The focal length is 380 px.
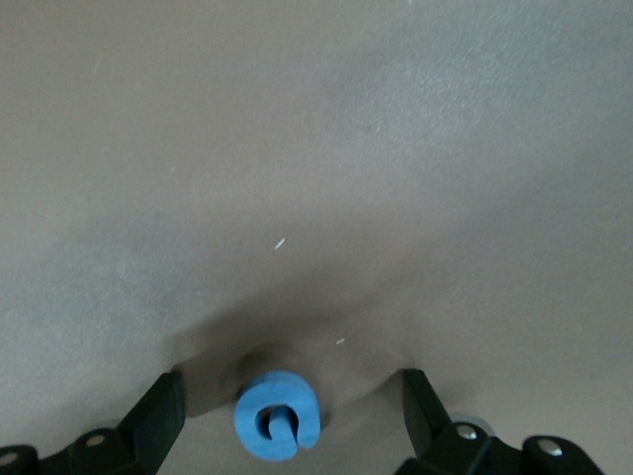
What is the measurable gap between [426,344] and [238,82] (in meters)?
0.12

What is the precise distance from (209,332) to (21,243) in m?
0.08

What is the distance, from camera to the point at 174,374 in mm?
144

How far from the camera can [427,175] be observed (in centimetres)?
13.5

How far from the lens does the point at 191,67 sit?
0.13 metres

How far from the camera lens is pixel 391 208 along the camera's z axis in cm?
13.7

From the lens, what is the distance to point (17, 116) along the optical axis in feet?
0.44

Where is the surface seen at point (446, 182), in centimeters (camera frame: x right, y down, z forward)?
(4.5, -2.0, 13.6)

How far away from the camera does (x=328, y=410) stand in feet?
0.48

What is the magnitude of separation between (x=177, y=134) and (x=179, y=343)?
77 millimetres

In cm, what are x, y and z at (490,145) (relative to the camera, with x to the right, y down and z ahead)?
(6.0, -3.3, 13.4)

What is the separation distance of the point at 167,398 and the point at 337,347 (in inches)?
2.47

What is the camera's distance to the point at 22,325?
0.473 feet

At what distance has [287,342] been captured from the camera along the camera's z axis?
144 millimetres

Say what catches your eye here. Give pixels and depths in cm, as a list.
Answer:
- blue letter (278, 419): 13.9 cm
